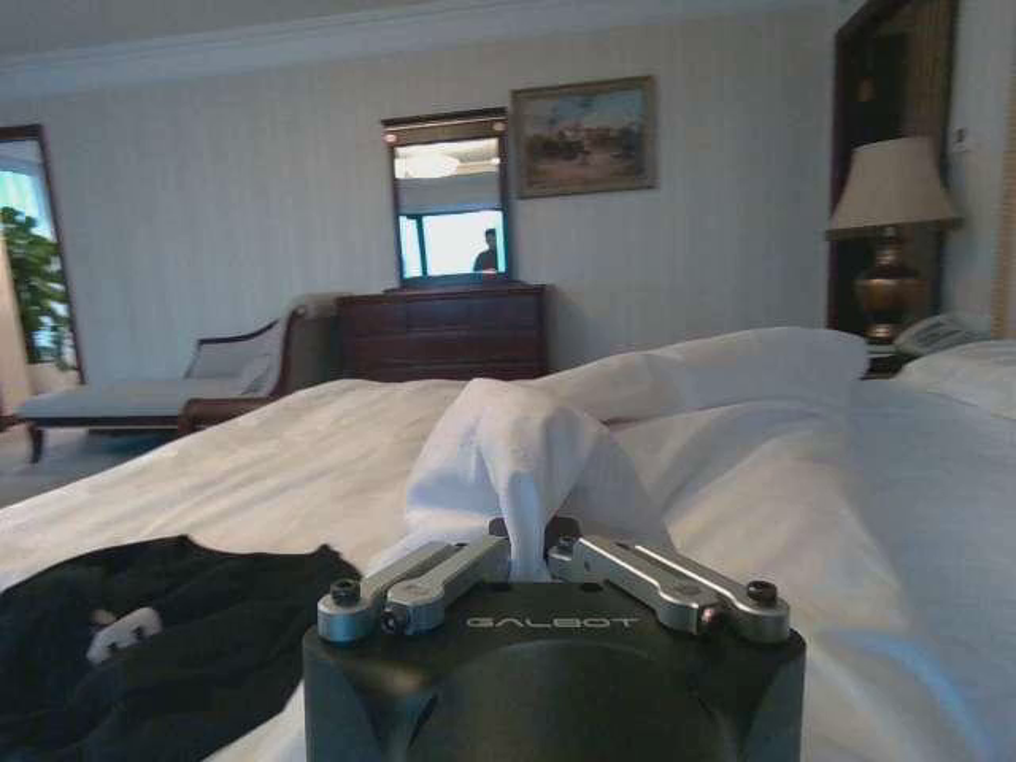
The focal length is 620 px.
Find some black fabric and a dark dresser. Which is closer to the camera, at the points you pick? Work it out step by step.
Black fabric: at (184, 691), depth ~ 44.9 cm
Dark dresser: at (410, 334), depth ~ 340.5 cm
Depths: 44.9 < 340.5
Closer to the camera: black fabric
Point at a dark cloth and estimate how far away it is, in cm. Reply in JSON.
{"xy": [484, 261], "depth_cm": 373.3}
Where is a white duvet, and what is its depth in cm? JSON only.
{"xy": [753, 464], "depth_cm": 60.0}
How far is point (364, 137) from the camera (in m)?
3.73
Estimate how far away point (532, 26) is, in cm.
348.4
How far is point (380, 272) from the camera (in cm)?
386.4
